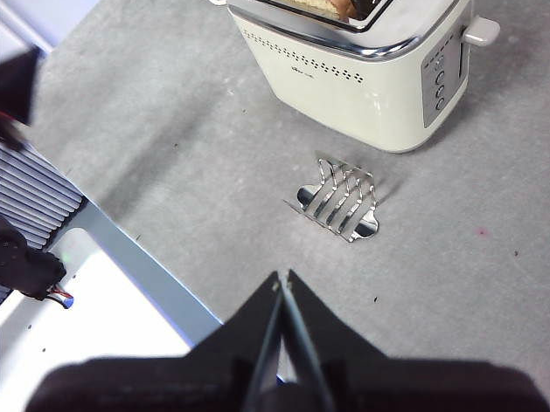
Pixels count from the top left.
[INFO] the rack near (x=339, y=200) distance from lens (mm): 488
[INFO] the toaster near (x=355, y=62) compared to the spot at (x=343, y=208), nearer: toaster near (x=355, y=62)
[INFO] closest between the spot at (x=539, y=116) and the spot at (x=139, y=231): spot at (x=539, y=116)
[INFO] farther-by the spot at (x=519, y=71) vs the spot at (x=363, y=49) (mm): 131
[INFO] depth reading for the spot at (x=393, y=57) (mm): 334
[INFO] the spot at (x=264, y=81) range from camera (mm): 616
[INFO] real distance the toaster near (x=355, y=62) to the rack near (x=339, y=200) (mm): 183
